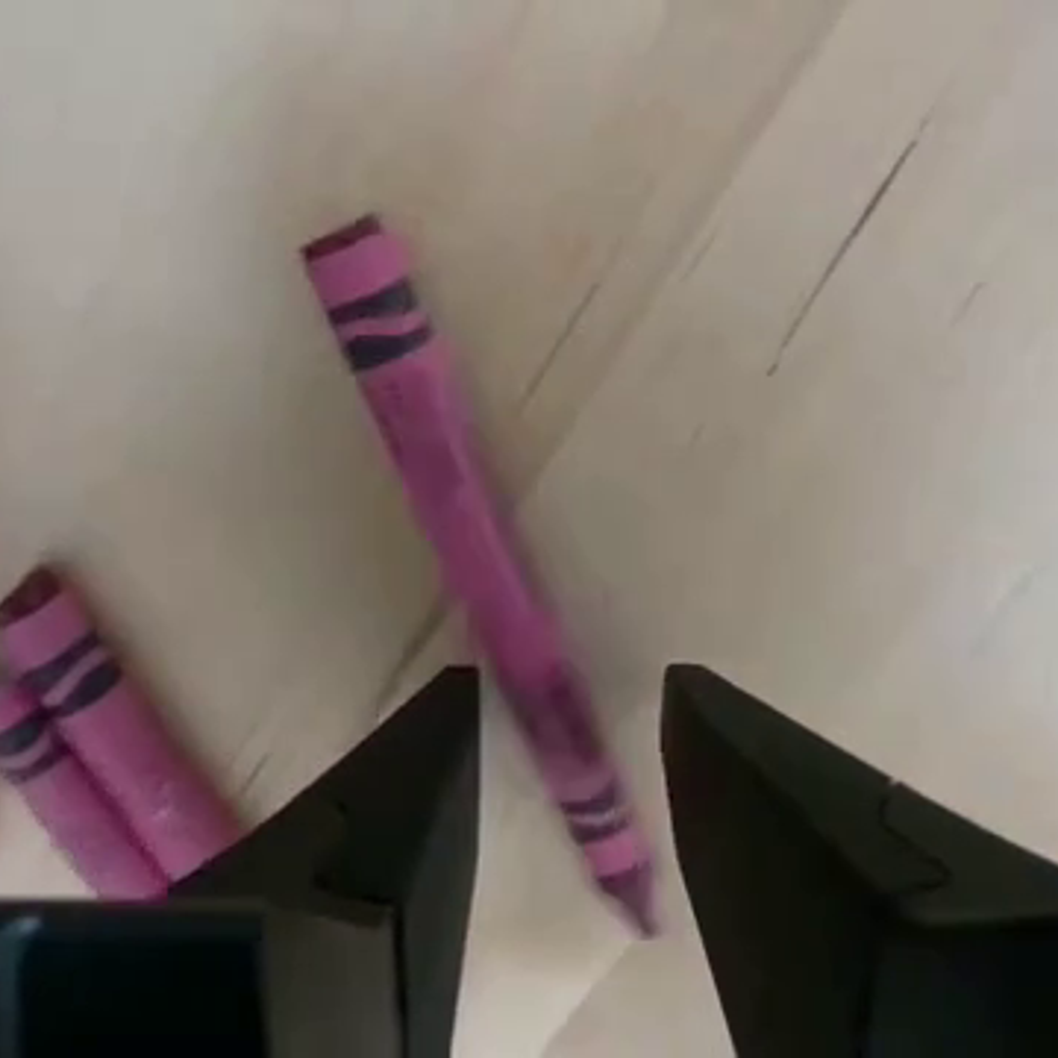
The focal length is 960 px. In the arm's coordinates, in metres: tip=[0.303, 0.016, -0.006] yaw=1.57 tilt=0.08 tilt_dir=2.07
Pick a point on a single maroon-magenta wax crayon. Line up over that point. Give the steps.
Single maroon-magenta wax crayon: at (471, 574)
Spot straight below the gripper: (582, 690)
Error right in the picture ~ -0.013 m
Error up in the picture ~ 0.015 m
Picture right, in the arm's axes = (cos(yaw), sin(yaw)) = (cos(1.57), sin(1.57)) = (0.001, 1.000)
Picture up, in the arm's axes = (-sin(yaw), cos(yaw)) = (-1.000, 0.001)
Move = error right * picture right + error up * picture up = -0.013 * (0.001, 1.000) + 0.015 * (-1.000, 0.001) = (-0.015, -0.013) m
Target = tip + move = (0.303, 0.016) + (-0.015, -0.013) = (0.288, 0.003) m
Distance to move = sqrt((-0.015)**2 + (-0.013)**2) = 0.01985 m
Lined up already (within 0.02 m)? 0.01985 < 0.02, so yes
